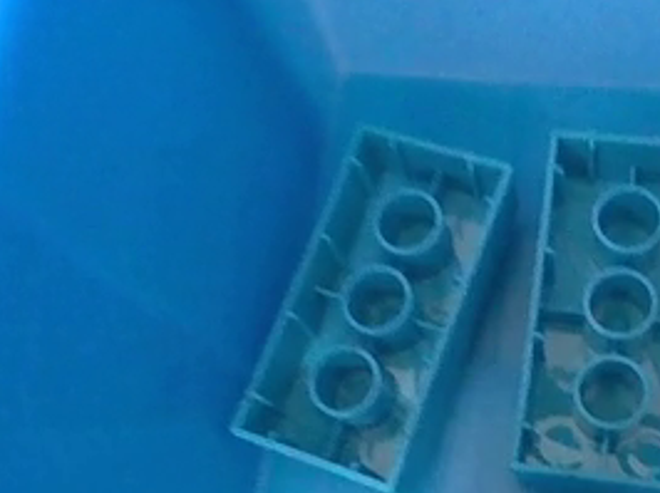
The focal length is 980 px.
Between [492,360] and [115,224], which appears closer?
[115,224]

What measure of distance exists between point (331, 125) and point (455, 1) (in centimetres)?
4.2

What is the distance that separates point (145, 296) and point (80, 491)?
0.029m

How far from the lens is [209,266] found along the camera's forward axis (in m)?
0.163

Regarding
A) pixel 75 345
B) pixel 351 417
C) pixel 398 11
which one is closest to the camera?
pixel 75 345

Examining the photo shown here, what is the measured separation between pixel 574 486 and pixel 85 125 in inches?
4.12

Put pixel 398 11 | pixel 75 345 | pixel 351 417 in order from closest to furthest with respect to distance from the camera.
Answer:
pixel 75 345
pixel 351 417
pixel 398 11

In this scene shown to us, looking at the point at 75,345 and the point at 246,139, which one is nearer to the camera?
the point at 75,345

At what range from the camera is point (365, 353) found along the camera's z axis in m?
0.174

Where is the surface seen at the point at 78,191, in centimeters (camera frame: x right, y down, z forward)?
(-3.1, -0.7, 12.5)

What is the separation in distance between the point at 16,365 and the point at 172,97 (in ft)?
0.161

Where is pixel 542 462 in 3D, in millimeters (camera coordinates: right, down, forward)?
(38, 38, 170)

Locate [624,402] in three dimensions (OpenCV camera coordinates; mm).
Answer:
(52, 28, 168)

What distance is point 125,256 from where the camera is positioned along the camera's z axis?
13.7 centimetres

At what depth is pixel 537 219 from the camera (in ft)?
0.638

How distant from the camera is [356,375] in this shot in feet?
0.592

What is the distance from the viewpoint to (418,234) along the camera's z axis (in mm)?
191

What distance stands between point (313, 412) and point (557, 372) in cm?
4.5

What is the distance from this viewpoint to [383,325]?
6.91 inches

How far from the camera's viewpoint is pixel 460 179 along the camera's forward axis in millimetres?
188

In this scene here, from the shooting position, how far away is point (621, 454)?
0.167 metres

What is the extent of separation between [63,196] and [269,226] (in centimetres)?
6.7
